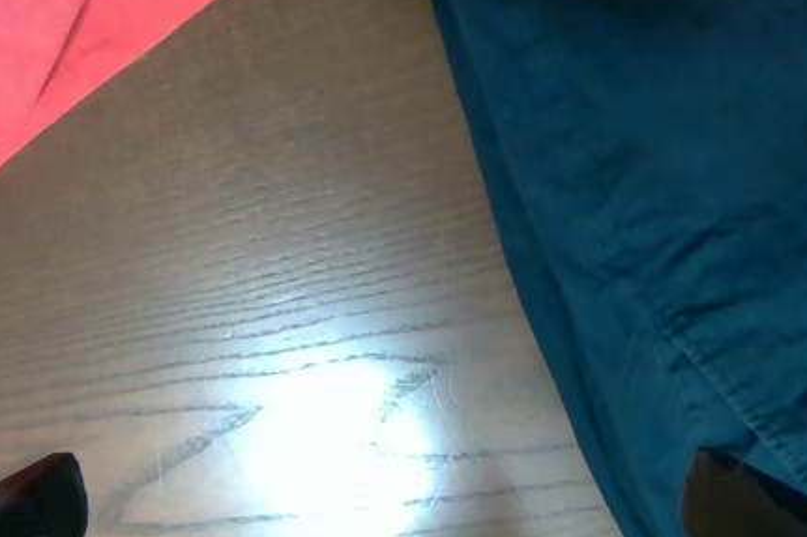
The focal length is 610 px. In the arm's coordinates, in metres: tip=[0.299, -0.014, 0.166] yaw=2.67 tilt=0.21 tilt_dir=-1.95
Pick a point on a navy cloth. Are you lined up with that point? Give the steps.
Navy cloth: at (723, 90)
Spot straight below the gripper: (388, 268)
Gap right in the image ≈ 0.125 m
Gap up in the image ≈ 0.075 m
Image right, in the arm's axes = (cos(yaw), sin(yaw)) = (cos(2.67), sin(2.67)) = (-0.891, 0.454)
Image up, in the arm's axes = (-sin(yaw), cos(yaw)) = (-0.454, -0.891)
Move = gap right × image right + gap up × image up = 0.125 × (-0.891, 0.454) + 0.075 × (-0.454, -0.891) = (-0.145, -0.010) m
Goal = tip + move = (0.299, -0.014) + (-0.145, -0.010) = (0.154, -0.024) m
Length of the move = √((-0.145)² + (-0.010)²) = 0.145 m
Lined up (within 0.02 m)? 0.145 ≥ 0.02, so no
